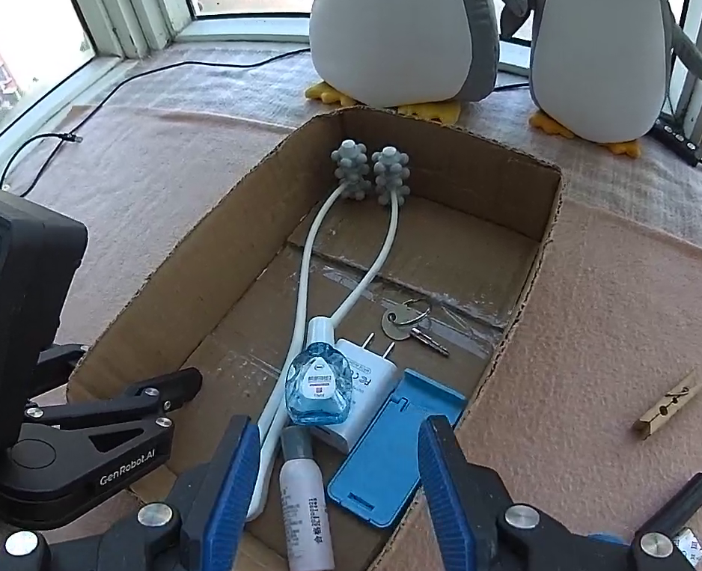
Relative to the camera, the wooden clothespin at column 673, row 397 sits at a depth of 0.21 m.
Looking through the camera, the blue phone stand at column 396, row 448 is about 0.21 m away.
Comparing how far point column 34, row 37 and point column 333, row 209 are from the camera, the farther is point column 34, row 37.
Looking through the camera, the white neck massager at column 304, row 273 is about 0.27 m away.
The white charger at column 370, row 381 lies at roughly 0.22 m from the camera.
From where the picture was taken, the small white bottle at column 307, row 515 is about 0.19 m away.
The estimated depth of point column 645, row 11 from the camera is 0.25 m.
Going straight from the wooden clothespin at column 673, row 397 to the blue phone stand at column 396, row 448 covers 0.16 m.
